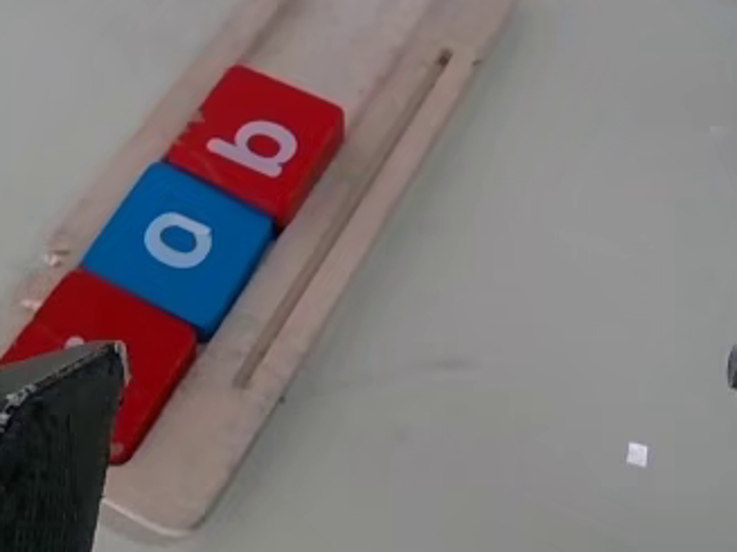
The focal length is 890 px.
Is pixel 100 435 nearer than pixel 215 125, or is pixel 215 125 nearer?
pixel 100 435

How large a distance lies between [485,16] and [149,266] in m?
0.109

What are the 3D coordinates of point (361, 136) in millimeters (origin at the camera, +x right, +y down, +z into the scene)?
(-2, -32, 206)

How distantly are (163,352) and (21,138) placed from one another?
5.9cm

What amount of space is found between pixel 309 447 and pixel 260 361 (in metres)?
0.020

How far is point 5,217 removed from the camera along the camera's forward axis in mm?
181

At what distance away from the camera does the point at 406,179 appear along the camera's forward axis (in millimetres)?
204

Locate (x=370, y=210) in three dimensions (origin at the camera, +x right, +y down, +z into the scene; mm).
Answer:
(0, -14, 198)

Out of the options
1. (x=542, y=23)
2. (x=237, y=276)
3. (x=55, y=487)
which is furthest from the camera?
(x=542, y=23)

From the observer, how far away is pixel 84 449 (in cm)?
8.7

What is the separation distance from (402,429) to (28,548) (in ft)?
0.372

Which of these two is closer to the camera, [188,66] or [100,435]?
[100,435]

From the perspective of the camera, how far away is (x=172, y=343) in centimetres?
17.4

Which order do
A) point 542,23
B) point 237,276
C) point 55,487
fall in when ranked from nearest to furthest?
point 55,487 → point 237,276 → point 542,23

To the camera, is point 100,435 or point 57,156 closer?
point 100,435

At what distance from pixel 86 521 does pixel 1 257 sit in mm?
105

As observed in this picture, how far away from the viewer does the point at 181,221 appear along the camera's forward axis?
0.185 metres

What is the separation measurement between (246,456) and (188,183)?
59 millimetres

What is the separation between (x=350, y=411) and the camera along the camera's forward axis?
180 millimetres

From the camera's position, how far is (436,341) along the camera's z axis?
18.9cm

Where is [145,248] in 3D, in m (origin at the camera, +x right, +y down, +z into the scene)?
(-0.046, -0.005, 0.181)

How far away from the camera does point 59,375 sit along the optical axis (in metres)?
0.083

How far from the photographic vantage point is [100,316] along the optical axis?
0.567ft
